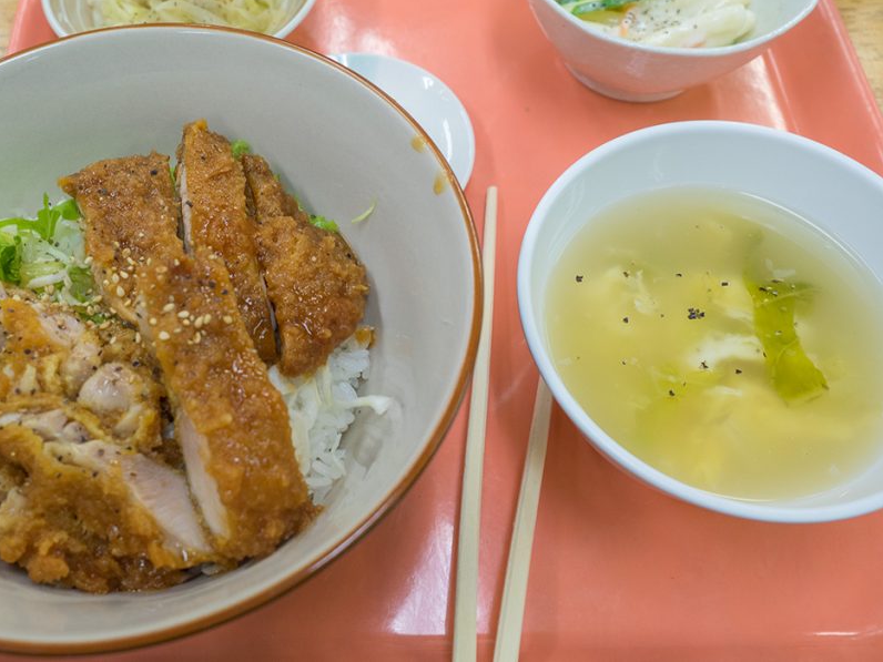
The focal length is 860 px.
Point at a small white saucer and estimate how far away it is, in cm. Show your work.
Position in the image: (422, 104)
Endpoints: (338, 52), (475, 155)
Size in pixels = √((475 − 338)² + (155 − 52)²) = 171 px
Real size ≈ 6.2 cm
Distance from the camera = focal length × real size ÷ size in pixels = 860 × 6.2 ÷ 171 = 31.2 cm
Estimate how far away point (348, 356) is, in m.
0.245
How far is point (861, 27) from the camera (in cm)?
34.4
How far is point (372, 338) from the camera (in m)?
0.246
